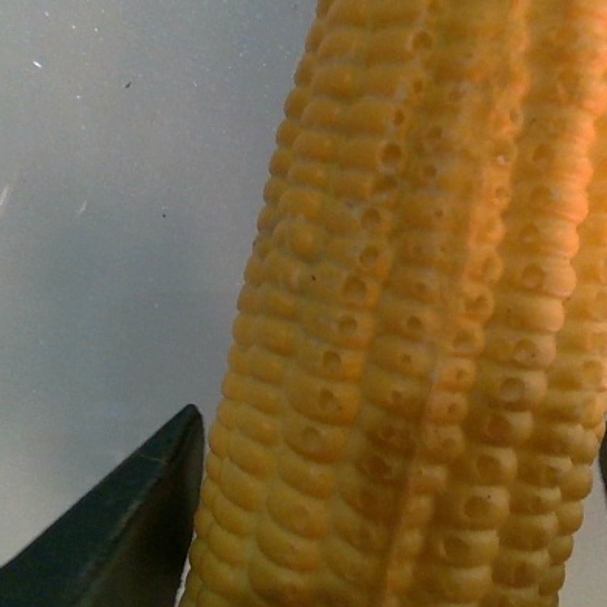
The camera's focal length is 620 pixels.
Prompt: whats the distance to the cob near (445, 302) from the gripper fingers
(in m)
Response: Approx. 0.040 m.

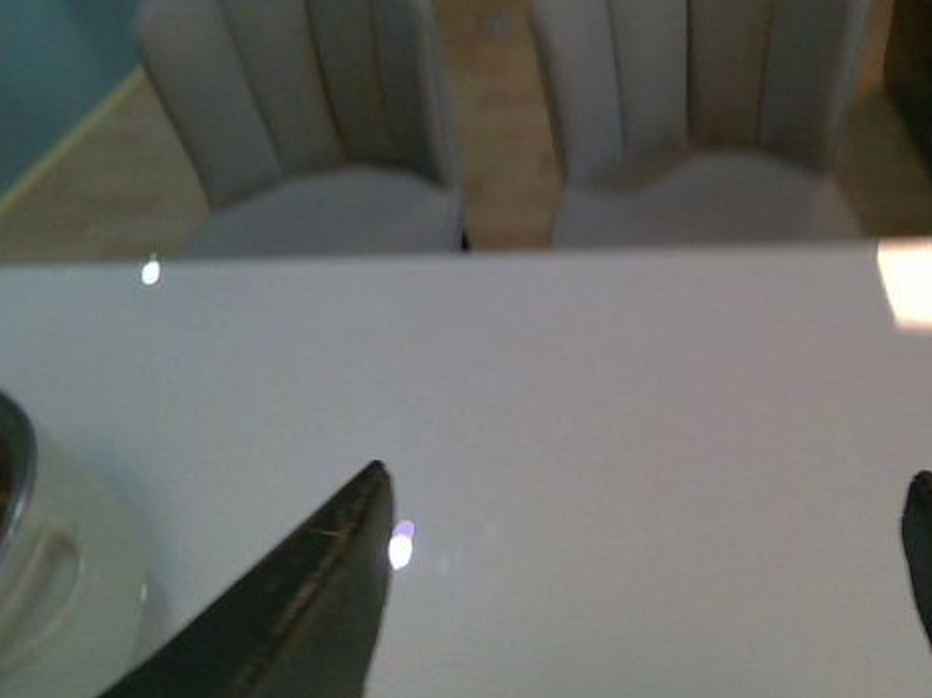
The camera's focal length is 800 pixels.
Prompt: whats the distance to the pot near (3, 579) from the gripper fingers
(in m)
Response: Approx. 0.382 m.

